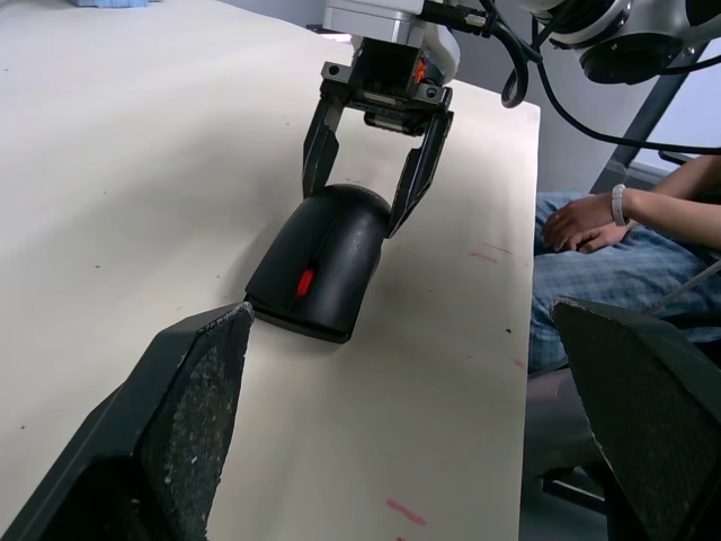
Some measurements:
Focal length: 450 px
How far does the spot at pixel (444, 99) lie from the point of view of this shot?
a. 148 mm
b. 391 mm
c. 240 mm
d. 636 mm
c.
Quick sanity check: the spot at pixel (287, 409) more than 120 mm out from the camera?
a. Yes
b. No
a.
What's the distance to the spot at pixel (350, 427) from the camera position?
a. 327 mm
b. 1008 mm
c. 186 mm
d. 574 mm
c.
What's the range from the camera to the spot at pixel (273, 339)?
a. 100 mm
b. 47 mm
c. 215 mm
c.
